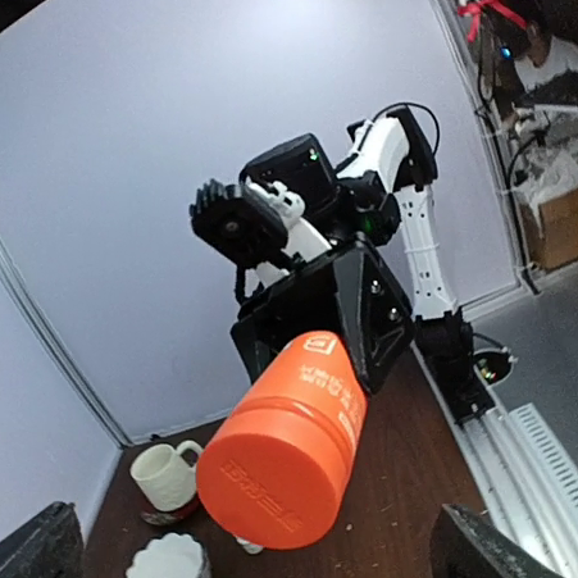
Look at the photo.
Estimate how far the orange bottle sits to the left or right of the gripper tips. Use cm.
=> right by 0.5 centimeters
